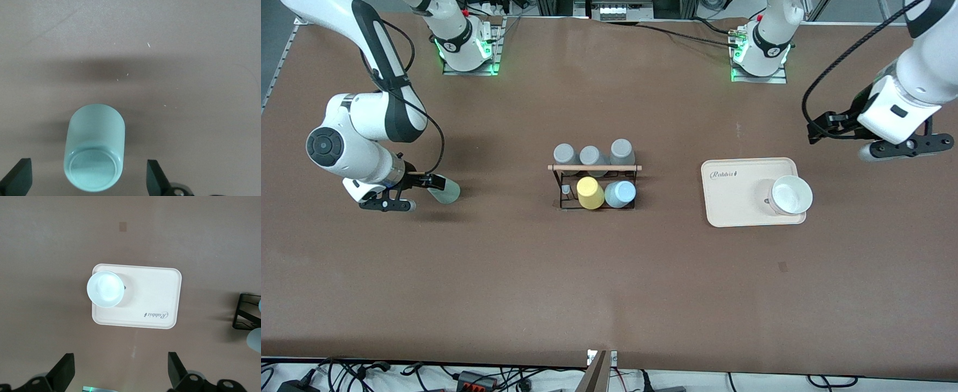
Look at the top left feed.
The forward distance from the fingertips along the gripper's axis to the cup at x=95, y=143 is 0.013 m.
